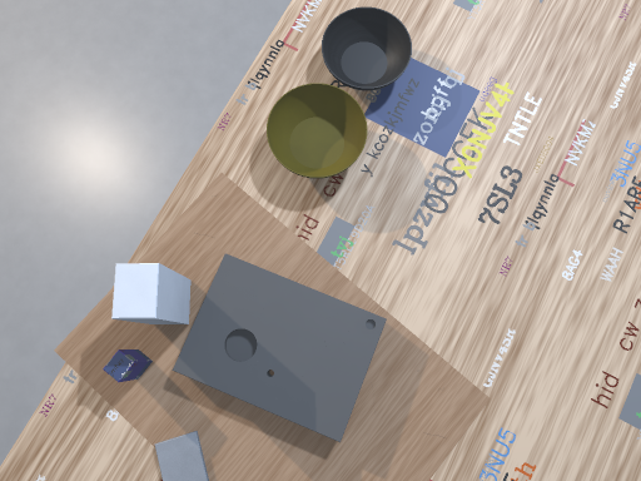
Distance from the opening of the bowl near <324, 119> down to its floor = 3.5 centimetres
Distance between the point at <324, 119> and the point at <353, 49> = 9.5 centimetres
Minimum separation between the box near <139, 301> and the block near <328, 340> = 1.0 centimetres
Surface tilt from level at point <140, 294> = 0°
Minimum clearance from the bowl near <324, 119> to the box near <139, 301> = 15.0 centimetres
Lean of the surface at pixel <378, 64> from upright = 90°
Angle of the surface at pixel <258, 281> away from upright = 90°
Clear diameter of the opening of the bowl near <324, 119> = 10.3 centimetres
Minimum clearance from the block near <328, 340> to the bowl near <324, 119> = 10.3 centimetres
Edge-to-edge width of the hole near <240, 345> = 3.2 centimetres
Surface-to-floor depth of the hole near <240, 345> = 1.0 centimetres
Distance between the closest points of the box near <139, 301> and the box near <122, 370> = 2.8 centimetres
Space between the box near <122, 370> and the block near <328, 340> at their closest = 2.9 centimetres
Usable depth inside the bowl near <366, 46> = 3.1 centimetres
